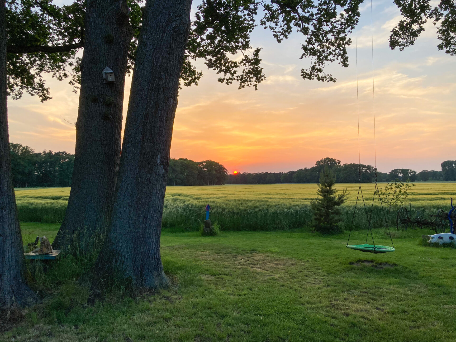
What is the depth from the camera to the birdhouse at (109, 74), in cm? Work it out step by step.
Edges: (106, 66), (110, 83)
True size parallel to the image plane ≈ 33.8 cm
Size in the image = √((110 - 106)² + (83 - 66)²) = 17 px
Focal length ≈ 290 px
Distance = focal length · true size / size in the image = 290 · 33.8 / 17 = 576.6 cm
